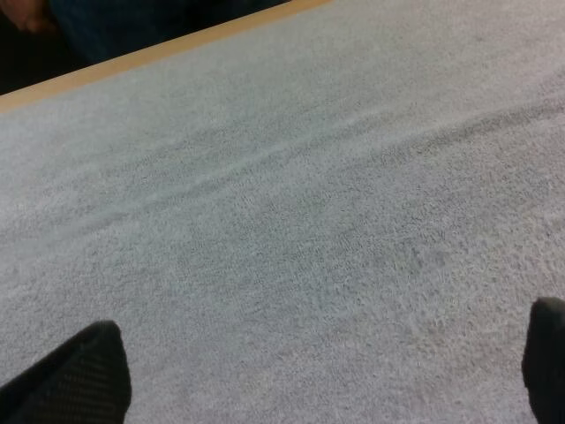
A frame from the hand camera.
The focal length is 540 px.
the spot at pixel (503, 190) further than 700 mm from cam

Nope

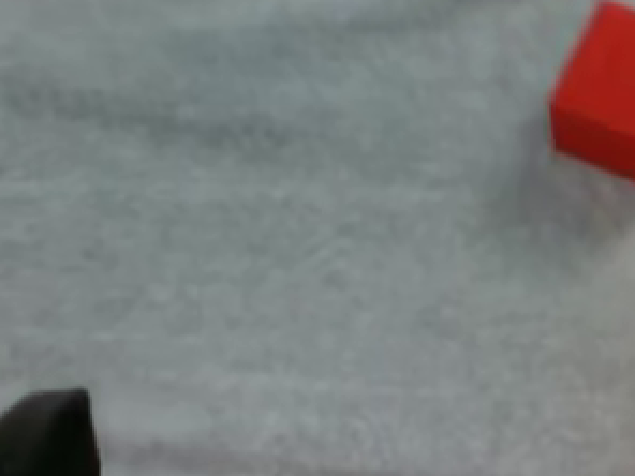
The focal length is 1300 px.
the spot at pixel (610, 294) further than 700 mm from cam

Nope

